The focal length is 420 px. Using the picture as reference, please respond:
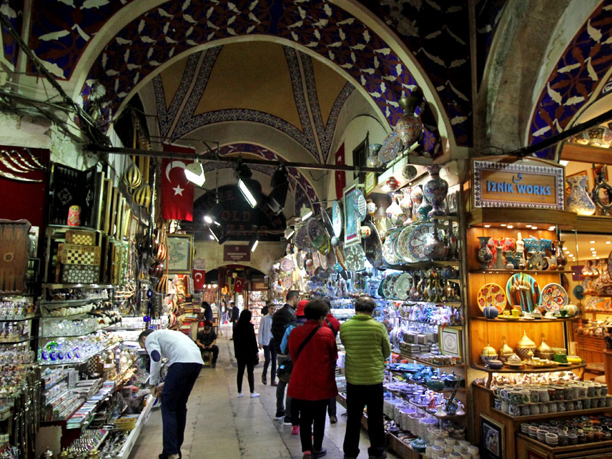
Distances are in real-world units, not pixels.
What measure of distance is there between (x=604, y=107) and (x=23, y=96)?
6162mm

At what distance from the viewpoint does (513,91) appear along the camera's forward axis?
4031 mm

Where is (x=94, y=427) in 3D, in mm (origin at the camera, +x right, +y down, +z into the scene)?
(-1918, 1808, 3870)

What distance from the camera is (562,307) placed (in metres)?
3.70

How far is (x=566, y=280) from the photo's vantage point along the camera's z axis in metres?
4.06

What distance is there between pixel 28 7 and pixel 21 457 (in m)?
3.37

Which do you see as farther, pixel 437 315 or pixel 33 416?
pixel 437 315

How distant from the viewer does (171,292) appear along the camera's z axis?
9.59m

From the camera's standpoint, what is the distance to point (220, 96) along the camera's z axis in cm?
783

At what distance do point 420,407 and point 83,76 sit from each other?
451 centimetres

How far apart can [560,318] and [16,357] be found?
4.33 meters

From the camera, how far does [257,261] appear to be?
52.4 ft

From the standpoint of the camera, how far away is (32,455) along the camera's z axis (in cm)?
287

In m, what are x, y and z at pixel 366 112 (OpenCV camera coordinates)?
(0.95, -1.81, 6.53)

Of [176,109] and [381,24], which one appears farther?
[176,109]

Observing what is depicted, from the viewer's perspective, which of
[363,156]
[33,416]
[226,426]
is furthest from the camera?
[363,156]

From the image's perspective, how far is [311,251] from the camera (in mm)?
8176

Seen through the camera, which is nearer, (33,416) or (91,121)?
(33,416)

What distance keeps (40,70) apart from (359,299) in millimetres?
3109

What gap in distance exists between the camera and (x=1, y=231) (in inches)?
124

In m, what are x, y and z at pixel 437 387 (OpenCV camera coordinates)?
(1.26, 1.51, 3.89)

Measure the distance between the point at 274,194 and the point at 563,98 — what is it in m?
4.20

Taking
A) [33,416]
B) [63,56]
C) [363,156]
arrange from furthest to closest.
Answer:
[363,156], [63,56], [33,416]
